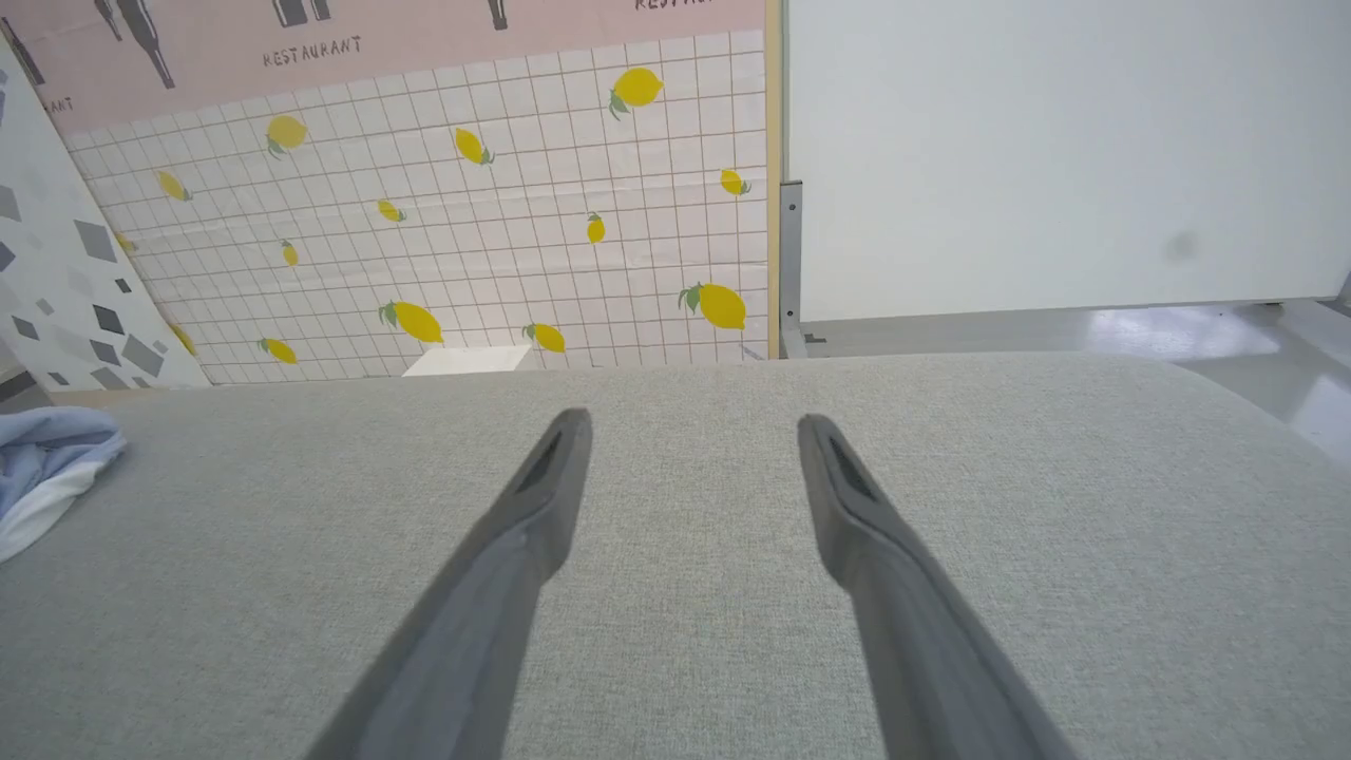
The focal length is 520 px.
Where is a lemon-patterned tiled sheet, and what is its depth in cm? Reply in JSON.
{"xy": [494, 202], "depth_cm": 87.4}
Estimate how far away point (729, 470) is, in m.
0.307
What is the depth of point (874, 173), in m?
0.945
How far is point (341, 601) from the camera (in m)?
0.252
